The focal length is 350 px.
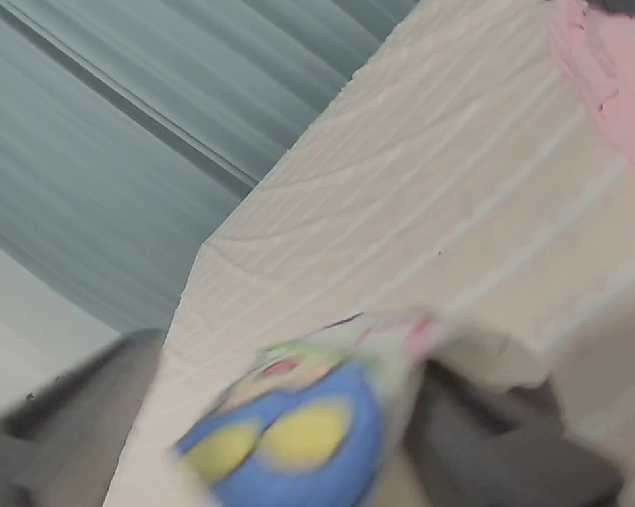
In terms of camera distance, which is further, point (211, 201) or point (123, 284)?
point (123, 284)

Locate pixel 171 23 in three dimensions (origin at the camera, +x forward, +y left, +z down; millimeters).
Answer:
(1056, 548, -862)

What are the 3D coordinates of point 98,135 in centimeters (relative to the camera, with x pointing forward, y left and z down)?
(133.9, 101.0, -50.6)

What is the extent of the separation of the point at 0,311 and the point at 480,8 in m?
2.729

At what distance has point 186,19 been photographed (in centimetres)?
105.1

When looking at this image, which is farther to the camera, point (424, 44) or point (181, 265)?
point (181, 265)

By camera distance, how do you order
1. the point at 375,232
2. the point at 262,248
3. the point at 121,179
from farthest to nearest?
the point at 121,179, the point at 262,248, the point at 375,232

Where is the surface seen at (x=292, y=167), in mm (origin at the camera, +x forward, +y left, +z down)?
(993, 69, -246)

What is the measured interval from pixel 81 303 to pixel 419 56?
8.059 ft

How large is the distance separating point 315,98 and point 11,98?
59.72 inches

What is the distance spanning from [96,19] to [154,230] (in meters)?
1.070

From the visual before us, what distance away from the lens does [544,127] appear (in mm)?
327

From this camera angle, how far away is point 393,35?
0.868m

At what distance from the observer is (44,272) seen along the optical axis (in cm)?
194.4

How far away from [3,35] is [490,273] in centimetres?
198.8

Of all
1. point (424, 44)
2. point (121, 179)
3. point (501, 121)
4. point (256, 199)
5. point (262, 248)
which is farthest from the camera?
point (121, 179)

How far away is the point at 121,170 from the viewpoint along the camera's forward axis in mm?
1456

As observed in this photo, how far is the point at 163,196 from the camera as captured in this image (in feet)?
5.084

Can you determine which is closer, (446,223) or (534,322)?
(534,322)

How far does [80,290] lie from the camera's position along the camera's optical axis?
6.637ft

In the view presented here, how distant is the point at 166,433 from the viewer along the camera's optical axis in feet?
2.206

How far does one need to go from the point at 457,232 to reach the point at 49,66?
1.714 meters

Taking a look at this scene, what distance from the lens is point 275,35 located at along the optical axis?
1116mm
